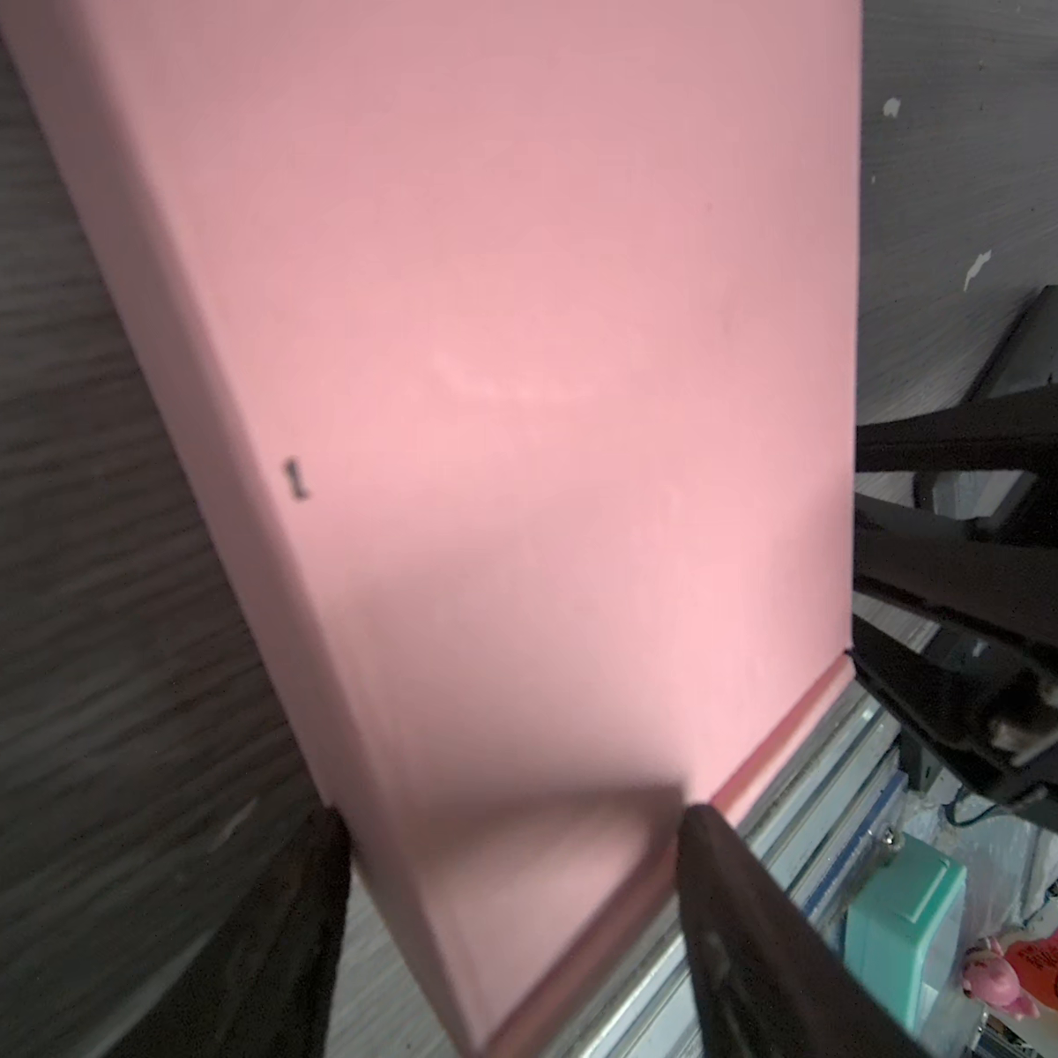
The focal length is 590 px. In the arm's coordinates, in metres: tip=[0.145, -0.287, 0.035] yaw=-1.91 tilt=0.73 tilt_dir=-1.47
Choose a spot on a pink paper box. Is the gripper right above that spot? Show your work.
Pink paper box: at (477, 240)
Going straight down, the gripper lands at: (503, 846)
Error right in the image ≈ -0.013 m
Error up in the image ≈ 0.081 m
Image right, in the arm's axes = (cos(yaw), sin(yaw)) = (cos(-1.91), sin(-1.91)) = (-0.333, -0.943)
Image up, in the arm's axes = (-sin(yaw), cos(yaw)) = (0.943, -0.333)
Move = error right · image right + error up · image up = -0.013 · (-0.333, -0.943) + 0.081 · (0.943, -0.333) = (0.081, -0.015) m
New position = tip + move = (0.145, -0.287) + (0.081, -0.015) = (0.226, -0.302) m
Distance to move = √(0.081² + (-0.015)²) = 0.082 m
Lined up (within 0.02 m)? 0.082 ≥ 0.02, so no
